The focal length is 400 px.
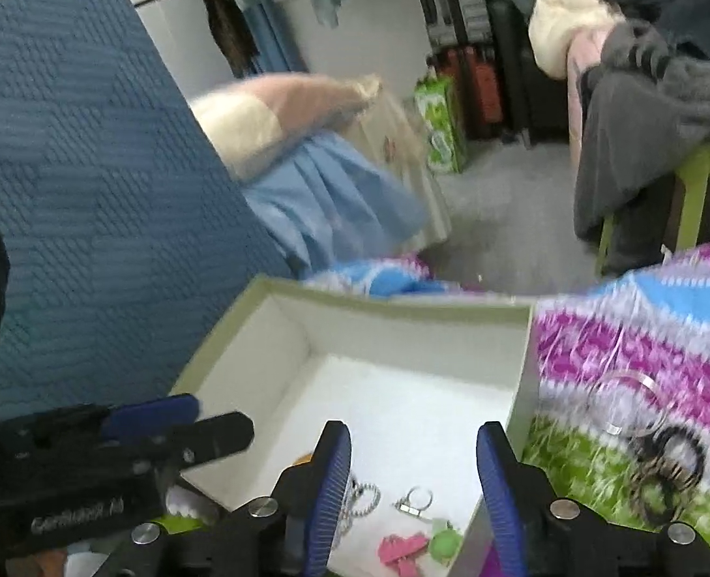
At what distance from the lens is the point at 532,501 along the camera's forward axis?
0.246 ft

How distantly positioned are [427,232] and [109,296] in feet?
2.525

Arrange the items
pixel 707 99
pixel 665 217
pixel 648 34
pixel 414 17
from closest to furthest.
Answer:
pixel 707 99
pixel 648 34
pixel 665 217
pixel 414 17

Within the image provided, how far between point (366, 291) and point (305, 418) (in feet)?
0.479

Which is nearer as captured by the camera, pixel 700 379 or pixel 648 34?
pixel 700 379

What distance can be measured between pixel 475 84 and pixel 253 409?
5.077 feet

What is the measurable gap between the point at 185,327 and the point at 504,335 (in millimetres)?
299

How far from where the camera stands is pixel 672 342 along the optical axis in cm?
25.8

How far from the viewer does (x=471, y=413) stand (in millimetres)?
301

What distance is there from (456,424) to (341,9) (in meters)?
2.368

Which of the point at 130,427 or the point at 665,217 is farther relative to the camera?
the point at 665,217

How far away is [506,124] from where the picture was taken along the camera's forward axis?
1.505m

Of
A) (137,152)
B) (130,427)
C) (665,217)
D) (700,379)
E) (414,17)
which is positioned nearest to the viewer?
(130,427)

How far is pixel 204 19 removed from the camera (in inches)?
78.21

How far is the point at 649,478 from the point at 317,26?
2570 millimetres

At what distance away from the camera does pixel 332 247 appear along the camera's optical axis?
0.544m

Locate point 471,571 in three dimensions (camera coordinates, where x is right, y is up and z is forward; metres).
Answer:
(0.060, -0.155, 0.173)

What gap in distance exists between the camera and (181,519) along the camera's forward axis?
0.759 ft

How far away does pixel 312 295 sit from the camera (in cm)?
32.3

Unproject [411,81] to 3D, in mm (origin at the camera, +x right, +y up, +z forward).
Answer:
(290, 1229, 2120)

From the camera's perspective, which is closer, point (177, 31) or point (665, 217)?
point (665, 217)

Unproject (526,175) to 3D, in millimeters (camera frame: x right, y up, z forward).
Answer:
(609, 425, 1324)

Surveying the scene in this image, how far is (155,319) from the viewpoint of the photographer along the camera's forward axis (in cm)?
35.0
